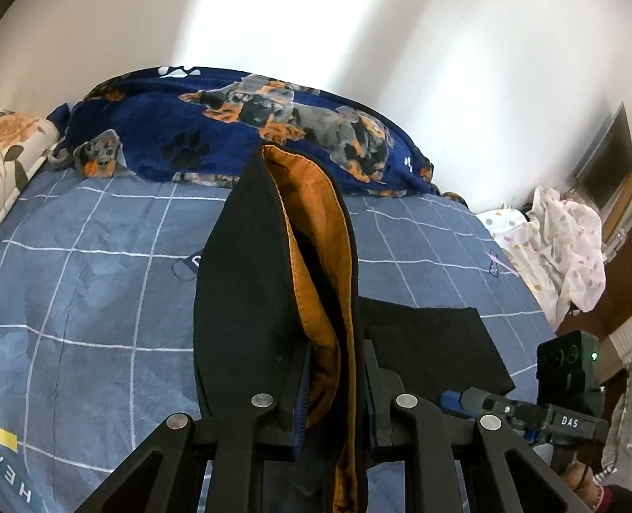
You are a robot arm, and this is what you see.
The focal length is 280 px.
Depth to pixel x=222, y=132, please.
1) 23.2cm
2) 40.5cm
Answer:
2)
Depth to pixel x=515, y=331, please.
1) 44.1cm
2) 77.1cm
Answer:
1)
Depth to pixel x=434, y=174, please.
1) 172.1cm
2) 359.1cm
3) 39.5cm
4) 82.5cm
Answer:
4)
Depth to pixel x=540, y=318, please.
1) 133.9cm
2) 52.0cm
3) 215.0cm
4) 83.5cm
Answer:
2)
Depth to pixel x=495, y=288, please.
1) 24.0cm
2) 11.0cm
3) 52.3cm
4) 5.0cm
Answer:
3)
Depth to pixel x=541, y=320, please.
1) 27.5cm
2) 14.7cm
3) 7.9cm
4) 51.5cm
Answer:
4)
